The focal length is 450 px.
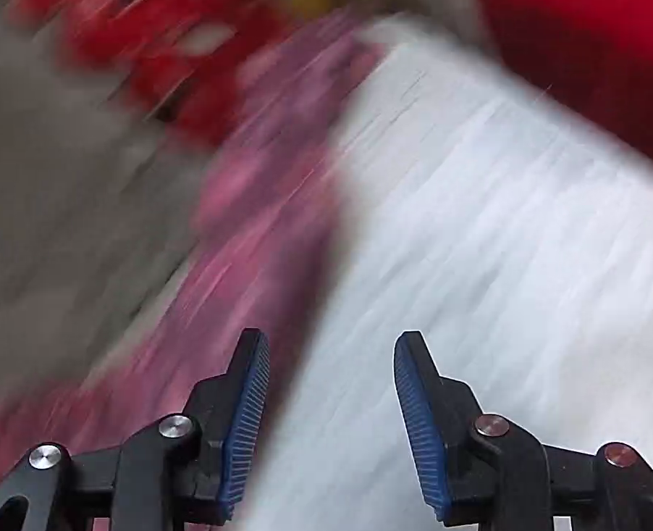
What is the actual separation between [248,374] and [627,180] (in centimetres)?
16.0

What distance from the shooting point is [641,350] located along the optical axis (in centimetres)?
13.0

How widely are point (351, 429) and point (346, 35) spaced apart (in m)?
0.259

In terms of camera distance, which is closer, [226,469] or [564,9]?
[226,469]

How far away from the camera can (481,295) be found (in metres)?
0.170

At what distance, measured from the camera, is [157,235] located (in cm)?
28.5

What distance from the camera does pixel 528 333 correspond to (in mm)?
154

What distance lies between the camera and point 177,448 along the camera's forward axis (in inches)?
2.94

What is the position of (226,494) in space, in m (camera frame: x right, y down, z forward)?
(-0.017, 0.041, 0.070)

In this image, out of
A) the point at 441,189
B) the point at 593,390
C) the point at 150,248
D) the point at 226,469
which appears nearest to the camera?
the point at 226,469

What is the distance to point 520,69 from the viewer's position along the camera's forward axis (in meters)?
0.293

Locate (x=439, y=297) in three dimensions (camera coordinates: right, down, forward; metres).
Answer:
(0.046, 0.013, 0.178)

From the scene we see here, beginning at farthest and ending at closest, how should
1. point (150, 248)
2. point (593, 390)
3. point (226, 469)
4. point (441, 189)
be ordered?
point (150, 248), point (441, 189), point (593, 390), point (226, 469)

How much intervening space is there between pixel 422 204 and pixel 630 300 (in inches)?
4.04

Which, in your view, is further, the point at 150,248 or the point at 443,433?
the point at 150,248

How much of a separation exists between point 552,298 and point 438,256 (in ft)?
0.174

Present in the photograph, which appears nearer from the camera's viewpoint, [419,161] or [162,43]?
[419,161]

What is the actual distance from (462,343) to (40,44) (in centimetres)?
30.7

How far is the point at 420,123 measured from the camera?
22.1cm

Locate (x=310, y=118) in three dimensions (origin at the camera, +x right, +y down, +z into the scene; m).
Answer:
(-0.009, -0.089, 0.261)

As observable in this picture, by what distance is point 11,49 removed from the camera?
208 mm

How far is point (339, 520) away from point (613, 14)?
303 millimetres

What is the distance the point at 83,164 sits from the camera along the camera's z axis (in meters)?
0.243
